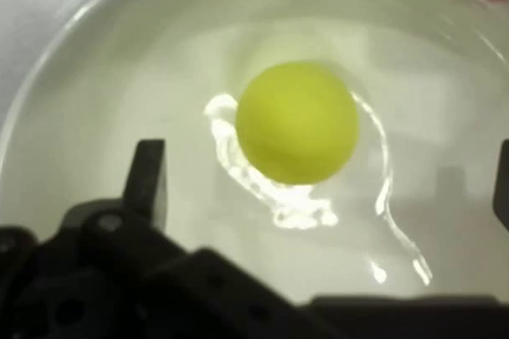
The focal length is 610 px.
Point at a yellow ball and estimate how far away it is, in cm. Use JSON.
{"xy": [295, 124], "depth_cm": 18.7}
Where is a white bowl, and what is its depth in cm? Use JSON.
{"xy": [480, 61], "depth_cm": 18.5}
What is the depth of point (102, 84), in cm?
18.8
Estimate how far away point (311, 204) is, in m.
0.227
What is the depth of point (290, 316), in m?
0.085
